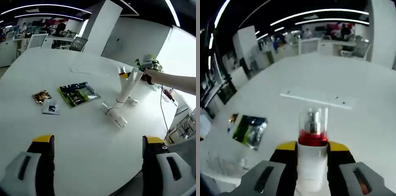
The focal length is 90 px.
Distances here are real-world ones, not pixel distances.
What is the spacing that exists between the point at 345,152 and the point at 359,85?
0.352 metres

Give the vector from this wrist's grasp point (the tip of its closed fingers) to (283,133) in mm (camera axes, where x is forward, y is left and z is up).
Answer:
(108, 75, -38)

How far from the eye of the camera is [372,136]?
0.147 meters

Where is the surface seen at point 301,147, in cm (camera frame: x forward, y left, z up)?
(9.2, -0.3, -5.9)

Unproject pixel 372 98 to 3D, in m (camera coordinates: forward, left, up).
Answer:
(0.238, -0.278, 0.001)

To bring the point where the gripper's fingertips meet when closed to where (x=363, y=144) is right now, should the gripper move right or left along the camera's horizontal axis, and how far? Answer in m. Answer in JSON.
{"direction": "right", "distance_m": 0.124}

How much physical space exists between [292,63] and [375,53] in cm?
226.3

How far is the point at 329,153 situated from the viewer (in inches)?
2.84

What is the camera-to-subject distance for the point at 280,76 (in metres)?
0.519

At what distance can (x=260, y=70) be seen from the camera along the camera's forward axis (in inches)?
127.34

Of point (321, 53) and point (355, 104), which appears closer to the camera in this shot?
point (355, 104)

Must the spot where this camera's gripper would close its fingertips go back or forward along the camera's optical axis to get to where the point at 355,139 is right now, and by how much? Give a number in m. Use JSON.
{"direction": "forward", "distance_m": 0.042}

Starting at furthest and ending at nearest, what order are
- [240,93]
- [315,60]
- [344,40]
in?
[344,40]
[315,60]
[240,93]

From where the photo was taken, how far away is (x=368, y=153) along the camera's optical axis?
4.82 inches

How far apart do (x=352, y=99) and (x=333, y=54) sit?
2.017 meters

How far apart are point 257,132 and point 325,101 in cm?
25.5

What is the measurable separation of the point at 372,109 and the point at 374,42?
2.362 metres

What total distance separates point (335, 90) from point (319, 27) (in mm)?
4058

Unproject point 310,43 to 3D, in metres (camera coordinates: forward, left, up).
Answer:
(1.345, -0.184, 1.006)

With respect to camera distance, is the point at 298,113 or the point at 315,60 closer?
the point at 298,113

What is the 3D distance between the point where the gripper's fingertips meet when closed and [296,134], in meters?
0.112

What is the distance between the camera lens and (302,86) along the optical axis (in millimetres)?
386

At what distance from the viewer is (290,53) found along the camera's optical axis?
7.468ft

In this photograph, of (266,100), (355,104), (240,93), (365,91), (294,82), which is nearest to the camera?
(355,104)

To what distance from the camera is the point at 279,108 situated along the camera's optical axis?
31.2 centimetres

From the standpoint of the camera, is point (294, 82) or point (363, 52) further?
point (363, 52)

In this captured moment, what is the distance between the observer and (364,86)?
300 millimetres
